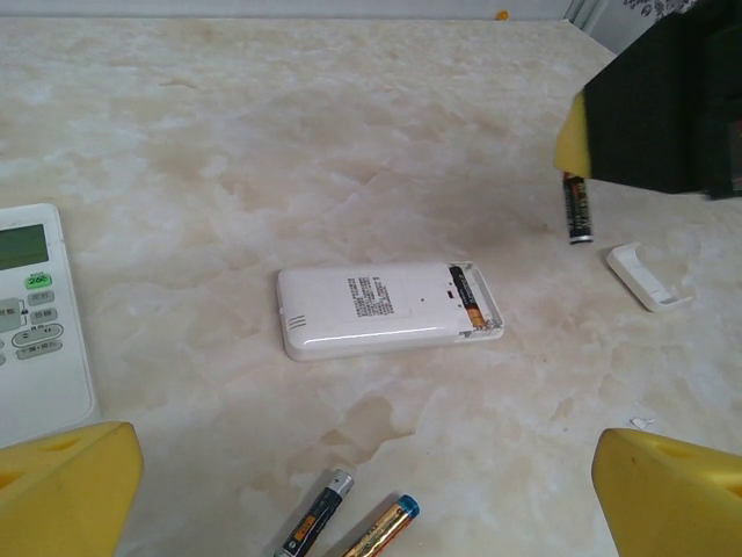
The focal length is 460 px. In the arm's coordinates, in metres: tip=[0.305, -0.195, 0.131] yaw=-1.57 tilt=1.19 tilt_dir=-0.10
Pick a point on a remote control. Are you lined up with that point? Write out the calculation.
Remote control: at (371, 309)
Going straight down, the gripper lands: below the picture
Error right in the picture: about 0.026 m
Error up in the picture: about 0.115 m
Picture right, in the arm's axes = (cos(yaw), sin(yaw)) = (cos(-1.57), sin(-1.57)) = (0.001, -1.000)
Picture up, in the arm's axes = (-sin(yaw), cos(yaw)) = (1.000, 0.001)
Move = error right * picture right + error up * picture up = 0.026 * (0.001, -1.000) + 0.115 * (1.000, 0.001) = (0.115, -0.026) m
Goal = tip + move = (0.305, -0.195) + (0.115, -0.026) = (0.420, -0.221) m
Length of the move = sqrt(0.115^2 + (-0.026)^2) = 0.118 m
Lined up (within 0.02 m)? 0.118 >= 0.02, so no
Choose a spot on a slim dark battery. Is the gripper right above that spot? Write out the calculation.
Slim dark battery: at (576, 210)
Going straight down, the gripper lands: below the picture
Error right in the picture: about 0.094 m
Error up in the picture: about 0.115 m
Picture right, in the arm's axes = (cos(yaw), sin(yaw)) = (cos(-1.57), sin(-1.57)) = (0.001, -1.000)
Picture up, in the arm's axes = (-sin(yaw), cos(yaw)) = (1.000, 0.001)
Move = error right * picture right + error up * picture up = 0.094 * (0.001, -1.000) + 0.115 * (1.000, 0.001) = (0.115, -0.094) m
Goal = tip + move = (0.305, -0.195) + (0.115, -0.094) = (0.420, -0.289) m
Length of the move = sqrt(0.115^2 + (-0.094)^2) = 0.149 m
Lined up (within 0.02 m)? 0.149 >= 0.02, so no
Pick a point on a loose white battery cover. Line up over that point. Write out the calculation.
Loose white battery cover: at (650, 276)
Going straight down, the gripper lands: below the picture
Error right in the picture: about 0.243 m
Error up in the picture: about 0.191 m
Picture right, in the arm's axes = (cos(yaw), sin(yaw)) = (cos(-1.57), sin(-1.57)) = (0.001, -1.000)
Picture up, in the arm's axes = (-sin(yaw), cos(yaw)) = (1.000, 0.001)
Move = error right * picture right + error up * picture up = 0.243 * (0.001, -1.000) + 0.191 * (1.000, 0.001) = (0.191, -0.243) m
Goal = tip + move = (0.305, -0.195) + (0.191, -0.243) = (0.496, -0.438) m
Length of the move = sqrt(0.191^2 + (-0.243)^2) = 0.309 m
Lined up already (within 0.02 m)? 0.309 >= 0.02, so no
